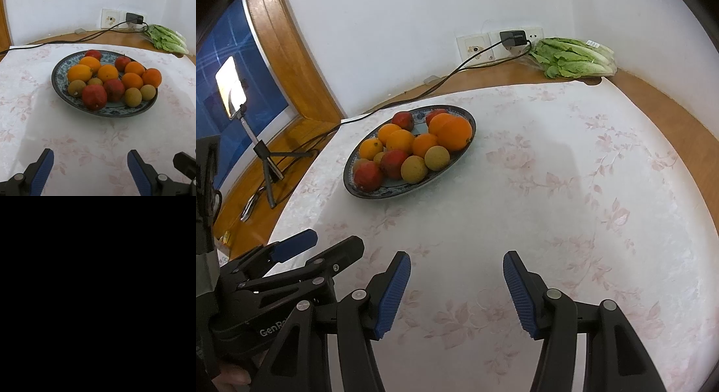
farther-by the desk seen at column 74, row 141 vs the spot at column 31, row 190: 8.7 cm.
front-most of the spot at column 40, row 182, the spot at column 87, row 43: The spot at column 40, row 182.
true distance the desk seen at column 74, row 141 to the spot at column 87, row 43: 30.3 cm.
